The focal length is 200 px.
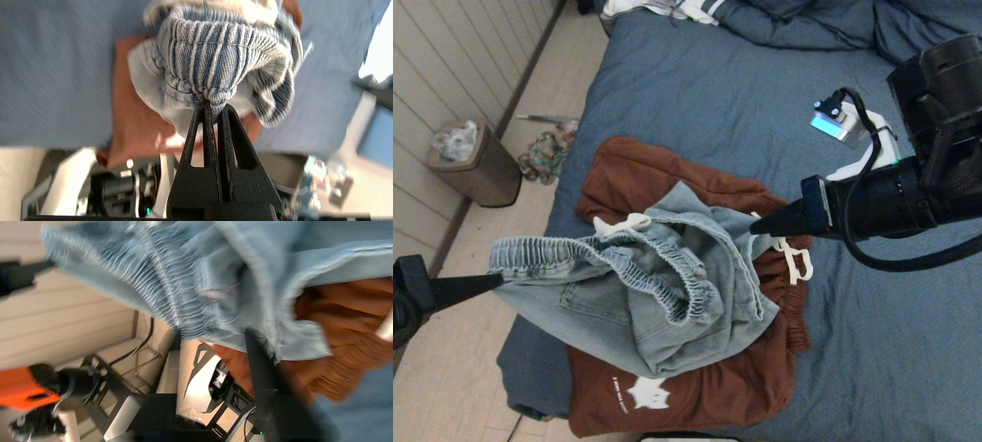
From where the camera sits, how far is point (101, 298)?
134.7 cm

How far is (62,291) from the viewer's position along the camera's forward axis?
1.124 m

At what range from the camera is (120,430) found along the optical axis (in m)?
0.511

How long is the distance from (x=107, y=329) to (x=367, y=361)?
155.4 cm

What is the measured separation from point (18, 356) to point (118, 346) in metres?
0.644

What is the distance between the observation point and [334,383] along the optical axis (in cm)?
25.4

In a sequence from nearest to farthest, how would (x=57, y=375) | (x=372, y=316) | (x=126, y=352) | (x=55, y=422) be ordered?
(x=372, y=316)
(x=57, y=375)
(x=55, y=422)
(x=126, y=352)

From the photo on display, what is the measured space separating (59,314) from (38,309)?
0.114 metres

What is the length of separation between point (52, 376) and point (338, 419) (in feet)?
1.928

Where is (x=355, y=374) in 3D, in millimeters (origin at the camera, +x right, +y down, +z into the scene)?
(197, 51, 245)

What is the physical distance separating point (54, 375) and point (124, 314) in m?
1.136

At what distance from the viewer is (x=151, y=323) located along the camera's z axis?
1635 millimetres

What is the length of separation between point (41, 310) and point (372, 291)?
1.377m

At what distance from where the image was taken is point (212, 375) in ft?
3.140

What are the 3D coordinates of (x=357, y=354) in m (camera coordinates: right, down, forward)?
(0.193, 0.026, 0.236)

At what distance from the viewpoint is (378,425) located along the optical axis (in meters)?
0.266

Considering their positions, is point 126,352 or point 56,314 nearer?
point 56,314

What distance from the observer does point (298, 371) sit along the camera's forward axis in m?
0.274

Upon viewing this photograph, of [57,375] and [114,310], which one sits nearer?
[57,375]

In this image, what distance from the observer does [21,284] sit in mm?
311

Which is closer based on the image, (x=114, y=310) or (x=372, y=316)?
(x=372, y=316)

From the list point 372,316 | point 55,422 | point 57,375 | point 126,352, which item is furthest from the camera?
point 126,352

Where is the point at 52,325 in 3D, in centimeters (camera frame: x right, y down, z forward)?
(-86.8, -4.7, 117.9)
